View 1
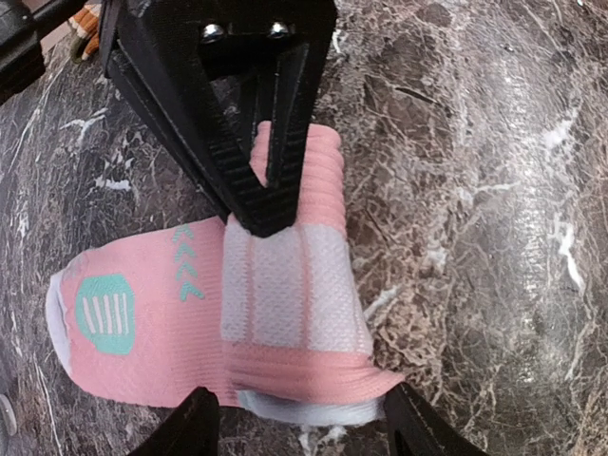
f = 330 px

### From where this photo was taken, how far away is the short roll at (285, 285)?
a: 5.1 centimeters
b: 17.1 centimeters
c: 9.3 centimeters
c

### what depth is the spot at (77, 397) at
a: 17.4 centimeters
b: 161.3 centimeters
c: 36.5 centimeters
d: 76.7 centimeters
a

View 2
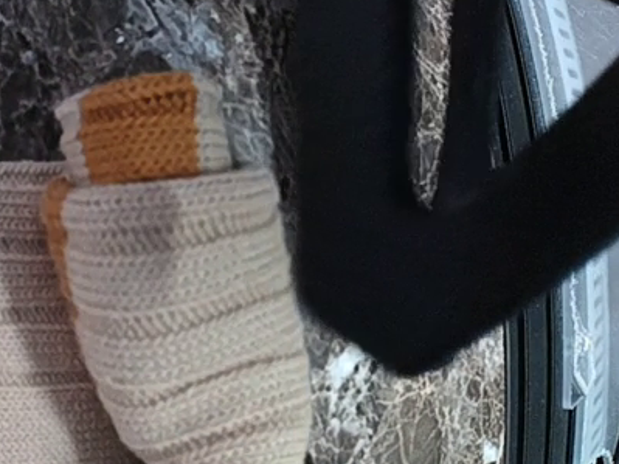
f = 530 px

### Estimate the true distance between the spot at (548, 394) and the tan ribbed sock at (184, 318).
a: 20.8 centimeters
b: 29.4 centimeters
a

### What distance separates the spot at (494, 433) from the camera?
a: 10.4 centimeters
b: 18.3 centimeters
b

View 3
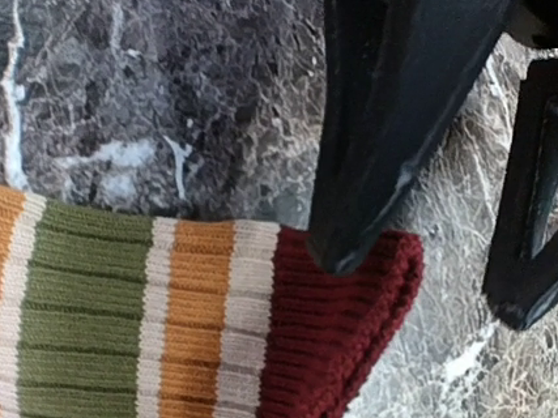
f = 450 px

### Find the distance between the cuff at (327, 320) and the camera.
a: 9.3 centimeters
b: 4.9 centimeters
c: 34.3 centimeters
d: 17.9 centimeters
a

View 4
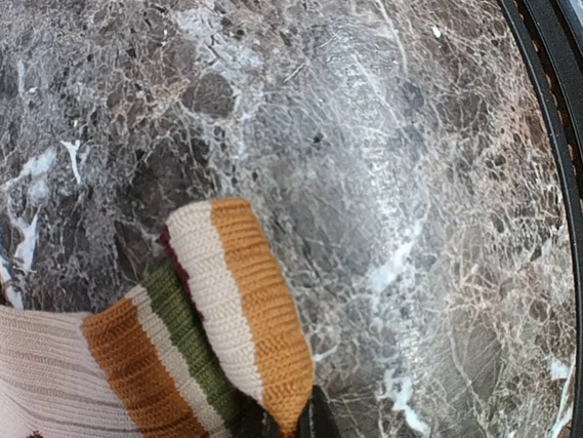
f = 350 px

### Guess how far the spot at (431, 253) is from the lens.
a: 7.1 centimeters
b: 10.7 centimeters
b

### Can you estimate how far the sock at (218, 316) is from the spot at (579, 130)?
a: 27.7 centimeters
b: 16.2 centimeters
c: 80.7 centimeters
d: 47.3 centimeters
b

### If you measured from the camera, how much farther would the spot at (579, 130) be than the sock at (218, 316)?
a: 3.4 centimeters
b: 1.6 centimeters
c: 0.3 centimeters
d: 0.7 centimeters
a

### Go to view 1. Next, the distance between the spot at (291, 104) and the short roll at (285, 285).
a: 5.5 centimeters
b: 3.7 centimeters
a

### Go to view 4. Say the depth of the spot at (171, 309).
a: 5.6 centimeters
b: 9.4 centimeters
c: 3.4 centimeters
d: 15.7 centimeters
b

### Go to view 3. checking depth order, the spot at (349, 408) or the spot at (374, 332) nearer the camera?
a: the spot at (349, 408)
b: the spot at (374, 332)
b

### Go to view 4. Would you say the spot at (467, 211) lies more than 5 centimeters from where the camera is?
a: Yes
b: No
a

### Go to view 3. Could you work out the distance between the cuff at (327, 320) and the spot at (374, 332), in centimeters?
1.3 centimeters

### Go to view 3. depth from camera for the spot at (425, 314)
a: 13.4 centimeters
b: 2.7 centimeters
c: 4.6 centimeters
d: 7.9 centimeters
a

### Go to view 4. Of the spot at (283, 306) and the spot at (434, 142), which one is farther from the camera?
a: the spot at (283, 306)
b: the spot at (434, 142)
b

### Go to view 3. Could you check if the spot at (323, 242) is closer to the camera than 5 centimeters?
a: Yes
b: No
b

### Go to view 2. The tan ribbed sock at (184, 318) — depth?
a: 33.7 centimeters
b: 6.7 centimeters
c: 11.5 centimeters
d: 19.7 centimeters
b

